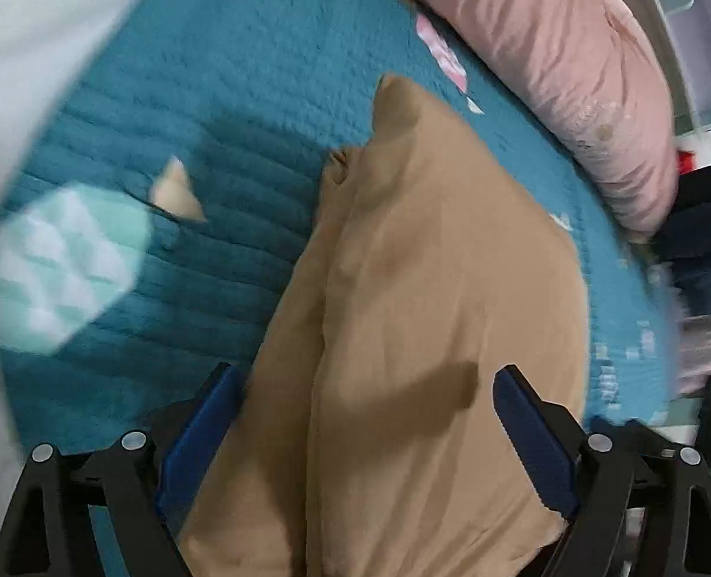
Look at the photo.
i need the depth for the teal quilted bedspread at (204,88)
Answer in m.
About 0.161 m from the camera.
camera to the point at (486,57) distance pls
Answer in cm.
Roughly 35.2 cm from the viewpoint.
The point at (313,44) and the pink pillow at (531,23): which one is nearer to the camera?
The point at (313,44) is nearer the lens.
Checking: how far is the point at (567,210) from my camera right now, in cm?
Around 46.4 cm.
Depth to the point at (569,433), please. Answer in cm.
Roughly 7.2 cm from the viewpoint.
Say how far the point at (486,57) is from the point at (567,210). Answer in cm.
Roughly 25.6 cm in a straight line.
